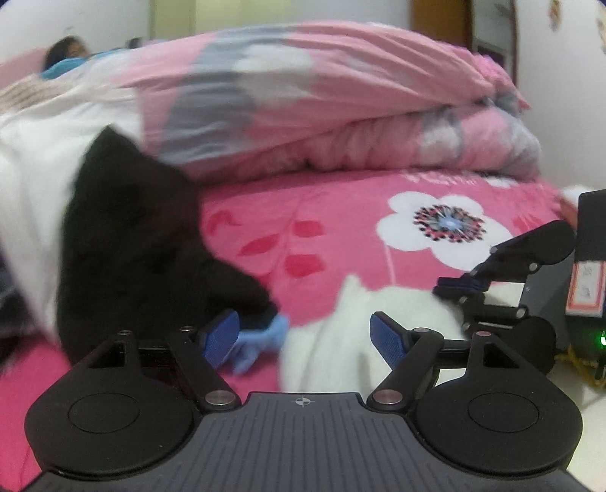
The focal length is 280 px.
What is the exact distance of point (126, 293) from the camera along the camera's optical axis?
19.5cm

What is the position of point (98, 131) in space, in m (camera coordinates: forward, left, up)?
(0.237, 0.233, 0.133)

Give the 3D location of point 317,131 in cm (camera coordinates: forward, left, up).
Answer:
(49.8, -2.4, 22.1)

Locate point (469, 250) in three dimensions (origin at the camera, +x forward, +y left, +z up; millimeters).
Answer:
(349, -231, -2)

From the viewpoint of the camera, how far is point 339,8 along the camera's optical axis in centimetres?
175.3

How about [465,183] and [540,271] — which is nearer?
[540,271]

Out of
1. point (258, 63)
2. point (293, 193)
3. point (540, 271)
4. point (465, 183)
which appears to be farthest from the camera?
point (465, 183)

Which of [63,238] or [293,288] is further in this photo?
[293,288]

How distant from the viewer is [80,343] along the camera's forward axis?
0.165m

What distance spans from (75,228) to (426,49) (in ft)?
2.130

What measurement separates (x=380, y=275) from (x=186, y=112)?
0.367m

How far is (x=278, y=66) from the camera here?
1.265 ft

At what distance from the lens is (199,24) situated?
1.441m

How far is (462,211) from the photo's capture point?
0.453 metres

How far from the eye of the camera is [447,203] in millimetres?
476

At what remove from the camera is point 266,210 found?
0.439 meters

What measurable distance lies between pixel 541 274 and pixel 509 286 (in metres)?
0.124

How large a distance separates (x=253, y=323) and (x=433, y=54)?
2.000 feet

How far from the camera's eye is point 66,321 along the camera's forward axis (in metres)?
0.168

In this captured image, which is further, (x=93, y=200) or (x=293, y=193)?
(x=293, y=193)

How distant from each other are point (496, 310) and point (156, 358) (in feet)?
0.712

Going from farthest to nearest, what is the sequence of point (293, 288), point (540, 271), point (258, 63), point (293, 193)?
1. point (293, 193)
2. point (258, 63)
3. point (293, 288)
4. point (540, 271)

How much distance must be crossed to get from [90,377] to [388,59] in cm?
58.4
